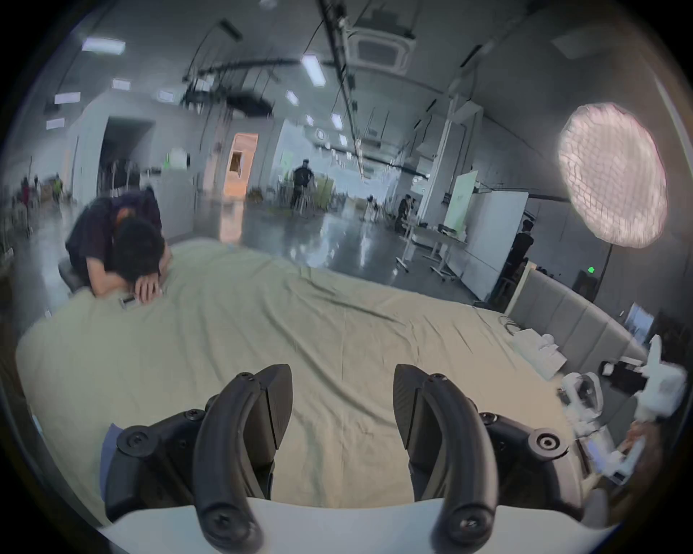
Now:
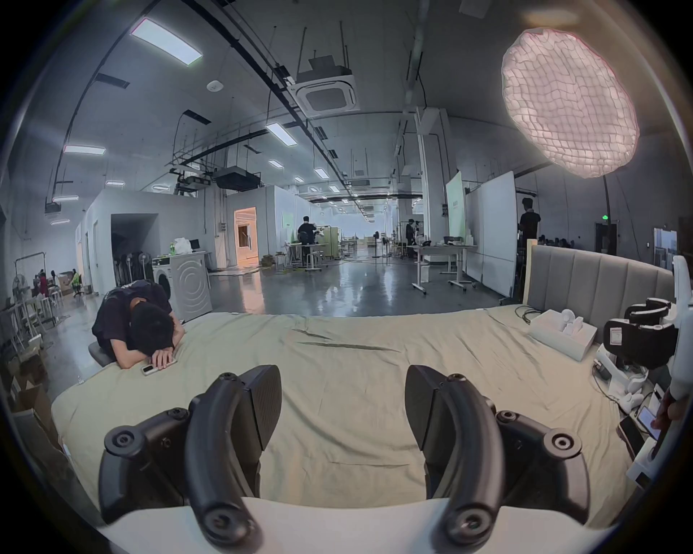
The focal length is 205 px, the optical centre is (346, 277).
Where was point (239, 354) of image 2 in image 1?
[240, 294]
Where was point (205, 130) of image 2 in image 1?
[233, 44]
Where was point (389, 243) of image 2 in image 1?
[379, 211]
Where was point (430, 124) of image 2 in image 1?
[465, 116]
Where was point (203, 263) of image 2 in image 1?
[194, 182]
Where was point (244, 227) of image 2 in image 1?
[238, 154]
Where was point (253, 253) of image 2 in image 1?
[241, 182]
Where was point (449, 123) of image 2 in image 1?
[481, 122]
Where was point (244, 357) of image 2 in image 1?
[247, 299]
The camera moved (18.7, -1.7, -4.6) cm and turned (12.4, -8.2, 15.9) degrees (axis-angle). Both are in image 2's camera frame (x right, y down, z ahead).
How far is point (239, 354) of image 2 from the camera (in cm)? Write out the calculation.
Same point in image 1: (240, 294)
Lens distortion: too large to triangulate
Estimated depth ≈ 66.0 cm
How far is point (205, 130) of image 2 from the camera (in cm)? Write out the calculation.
Same point in image 1: (233, 44)
Lens distortion: too large to triangulate
Estimated depth ≈ 400.4 cm
